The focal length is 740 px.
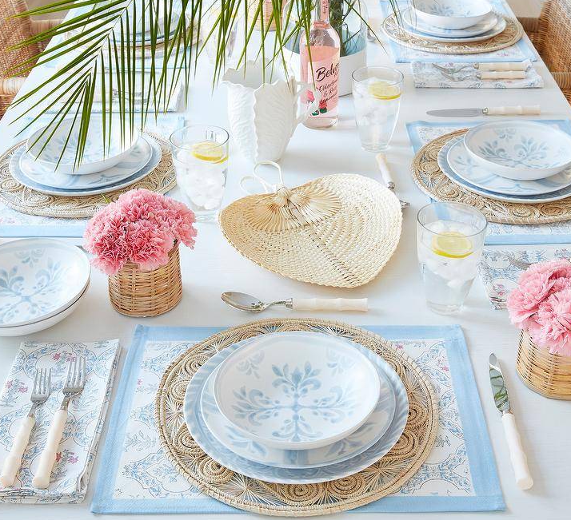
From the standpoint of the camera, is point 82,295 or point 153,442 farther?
point 82,295

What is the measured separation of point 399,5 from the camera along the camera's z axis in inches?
76.5

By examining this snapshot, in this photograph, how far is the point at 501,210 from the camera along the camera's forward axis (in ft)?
3.91

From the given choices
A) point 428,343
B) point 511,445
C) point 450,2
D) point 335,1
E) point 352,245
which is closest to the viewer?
point 511,445

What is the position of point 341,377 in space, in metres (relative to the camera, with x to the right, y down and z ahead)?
(0.06, 0.13, 0.85)

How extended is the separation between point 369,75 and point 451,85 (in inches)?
12.1

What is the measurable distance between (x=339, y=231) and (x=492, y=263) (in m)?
0.23

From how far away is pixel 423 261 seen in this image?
99 cm

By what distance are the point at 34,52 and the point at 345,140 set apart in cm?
115

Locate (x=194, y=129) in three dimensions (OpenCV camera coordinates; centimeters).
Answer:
(-15, -22, 123)

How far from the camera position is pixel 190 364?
900 millimetres

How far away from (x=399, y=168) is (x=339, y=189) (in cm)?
15

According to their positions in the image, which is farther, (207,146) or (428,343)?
(207,146)

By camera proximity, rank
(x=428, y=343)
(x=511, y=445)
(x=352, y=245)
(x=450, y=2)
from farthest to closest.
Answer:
(x=450, y=2) > (x=352, y=245) > (x=428, y=343) > (x=511, y=445)

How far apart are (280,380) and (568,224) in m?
0.57

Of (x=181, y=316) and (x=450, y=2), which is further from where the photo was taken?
(x=450, y=2)

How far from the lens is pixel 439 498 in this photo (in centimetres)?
74

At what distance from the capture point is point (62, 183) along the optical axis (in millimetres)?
1242

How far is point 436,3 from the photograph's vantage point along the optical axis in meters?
1.87

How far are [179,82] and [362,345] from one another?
0.89 m

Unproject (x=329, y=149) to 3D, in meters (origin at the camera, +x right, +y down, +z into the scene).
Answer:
(0.08, -0.21, 1.40)

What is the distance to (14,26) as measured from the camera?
2.05 m

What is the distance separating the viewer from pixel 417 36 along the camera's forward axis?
178 centimetres
